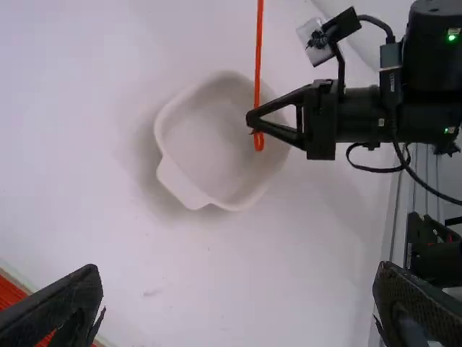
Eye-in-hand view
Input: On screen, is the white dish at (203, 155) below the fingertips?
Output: No
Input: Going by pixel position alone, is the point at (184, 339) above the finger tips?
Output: No
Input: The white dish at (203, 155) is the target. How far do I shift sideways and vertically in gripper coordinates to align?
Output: Left: 4.3 cm; down: 5.8 cm
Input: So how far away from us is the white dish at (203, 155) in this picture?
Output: 34.9 cm
